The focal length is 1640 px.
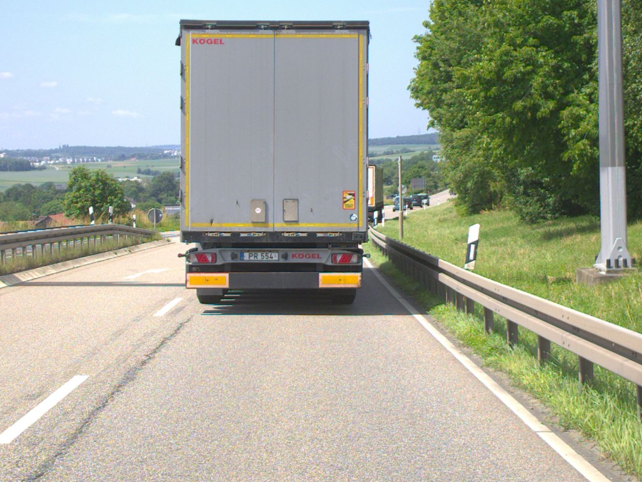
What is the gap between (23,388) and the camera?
44.9 feet

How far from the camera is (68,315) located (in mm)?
22389

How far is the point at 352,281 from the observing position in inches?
852

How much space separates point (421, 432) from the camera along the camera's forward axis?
36.9 feet

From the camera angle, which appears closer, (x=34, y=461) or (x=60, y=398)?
(x=34, y=461)

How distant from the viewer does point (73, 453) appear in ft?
33.9

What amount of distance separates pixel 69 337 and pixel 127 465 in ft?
30.7

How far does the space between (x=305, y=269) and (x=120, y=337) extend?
18.1ft

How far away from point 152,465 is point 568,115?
36791 millimetres

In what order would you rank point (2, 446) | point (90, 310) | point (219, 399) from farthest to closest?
1. point (90, 310)
2. point (219, 399)
3. point (2, 446)

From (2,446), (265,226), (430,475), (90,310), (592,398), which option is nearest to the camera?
(430,475)

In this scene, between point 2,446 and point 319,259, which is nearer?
point 2,446

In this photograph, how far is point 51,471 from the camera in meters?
9.47

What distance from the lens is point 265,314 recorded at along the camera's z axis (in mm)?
22646

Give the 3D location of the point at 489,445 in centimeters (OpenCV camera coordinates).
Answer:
(109, 132, 1065)

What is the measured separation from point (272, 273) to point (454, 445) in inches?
468

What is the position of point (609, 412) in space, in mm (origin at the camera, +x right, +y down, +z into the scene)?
(1928, 1141, 11023)

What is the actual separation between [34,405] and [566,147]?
34.5 m

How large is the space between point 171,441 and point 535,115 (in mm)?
35607

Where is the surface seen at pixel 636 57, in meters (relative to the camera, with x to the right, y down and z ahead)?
(6.06, -3.49, 31.57)

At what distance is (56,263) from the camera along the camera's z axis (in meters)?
36.3

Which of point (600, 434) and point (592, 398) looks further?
point (592, 398)

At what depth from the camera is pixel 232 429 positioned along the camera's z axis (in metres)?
11.2
